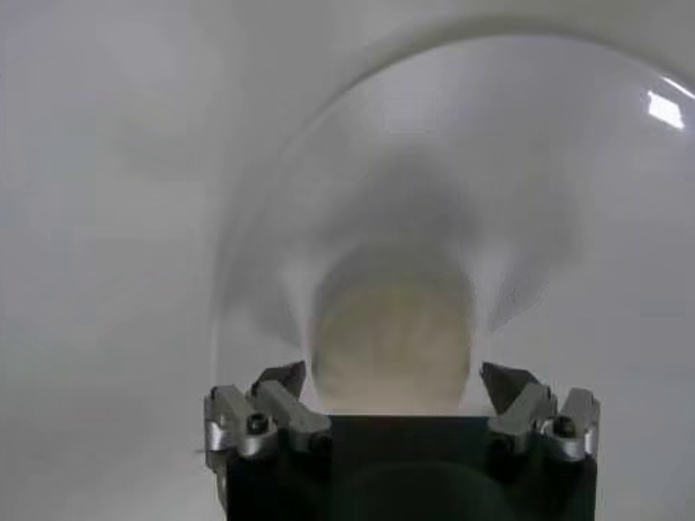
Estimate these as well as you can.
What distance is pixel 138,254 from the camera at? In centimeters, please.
Around 24.7 centimeters.

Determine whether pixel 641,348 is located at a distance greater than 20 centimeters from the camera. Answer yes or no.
yes

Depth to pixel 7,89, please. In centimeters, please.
Approximately 24.5 centimeters.

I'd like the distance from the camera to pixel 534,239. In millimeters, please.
The depth is 241 millimeters.

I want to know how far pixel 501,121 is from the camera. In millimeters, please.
Roughly 234 millimeters from the viewpoint.

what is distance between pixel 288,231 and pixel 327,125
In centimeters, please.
About 5.8 centimeters.

